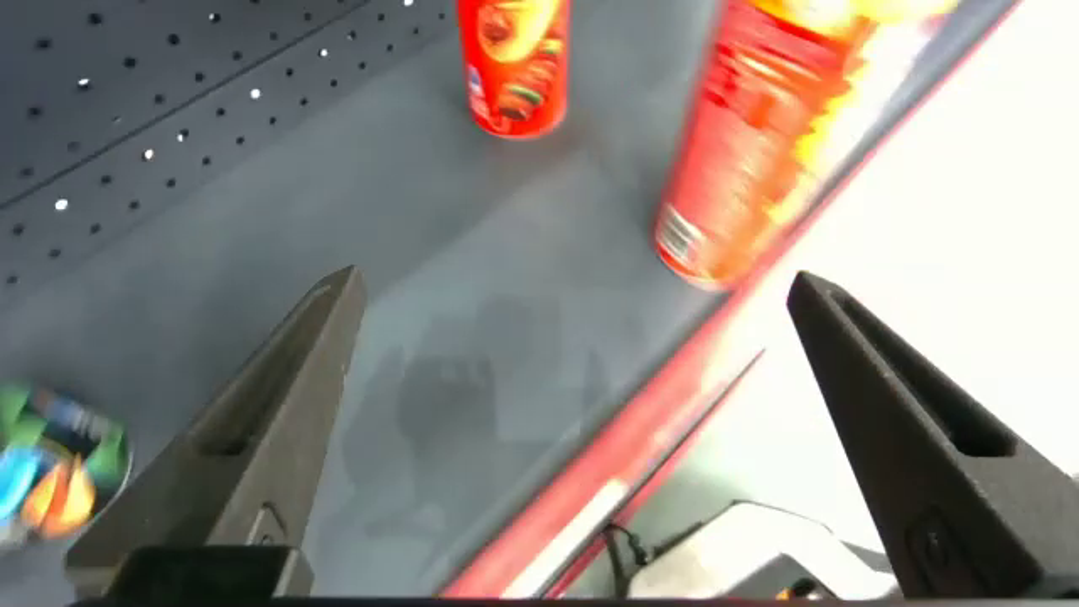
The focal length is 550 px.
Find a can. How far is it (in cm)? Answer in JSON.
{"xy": [515, 31], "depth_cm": 30.2}
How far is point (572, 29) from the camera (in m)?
0.418
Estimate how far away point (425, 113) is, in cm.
39.0
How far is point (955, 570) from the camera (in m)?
0.076
